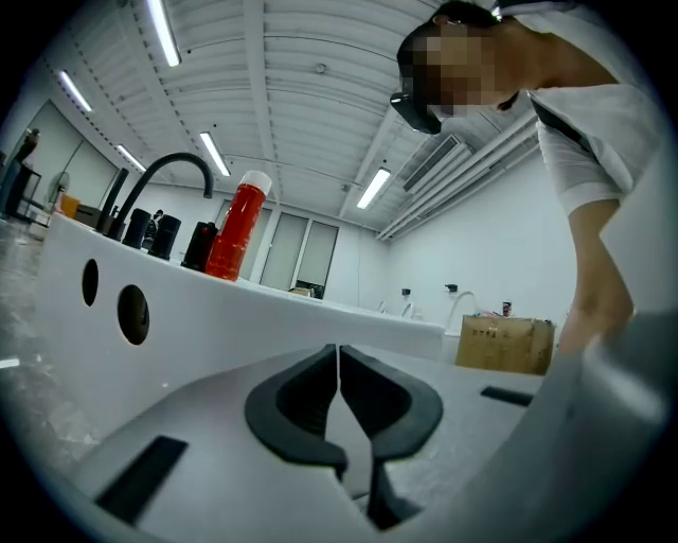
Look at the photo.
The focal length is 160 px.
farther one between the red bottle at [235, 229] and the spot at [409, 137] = spot at [409, 137]
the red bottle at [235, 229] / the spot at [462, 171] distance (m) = 2.7
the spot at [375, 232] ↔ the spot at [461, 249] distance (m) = 2.7
